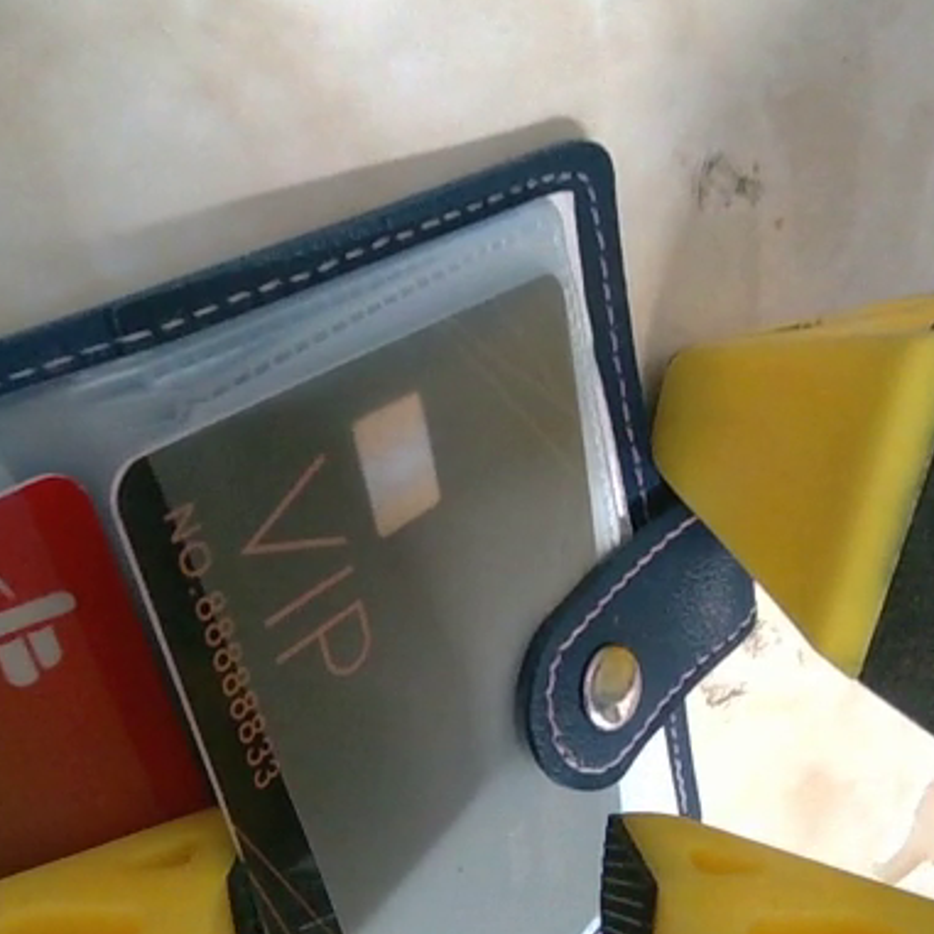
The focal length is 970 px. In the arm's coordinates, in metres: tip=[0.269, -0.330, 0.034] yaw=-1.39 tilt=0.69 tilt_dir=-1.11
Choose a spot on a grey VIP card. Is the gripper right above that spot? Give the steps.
Grey VIP card: at (408, 717)
Going straight down, the gripper lands at: (390, 810)
Offset right in the picture ≈ 0.003 m
Offset up in the picture ≈ 0.010 m
Picture right, in the arm's axes = (cos(yaw), sin(yaw)) = (cos(-1.39), sin(-1.39)) = (0.180, -0.984)
Picture up, in the arm's axes = (-sin(yaw), cos(yaw)) = (0.984, 0.180)
Move = offset right × picture right + offset up × picture up = 0.003 × (0.180, -0.984) + 0.010 × (0.984, 0.180) = (0.010, -0.001) m
Target = tip + move = (0.269, -0.330) + (0.010, -0.001) = (0.279, -0.331) m
Length of the move = √(0.010² + (-0.001)²) = 0.010 m
Lined up (within 0.02 m)? 0.010 < 0.02, so yes
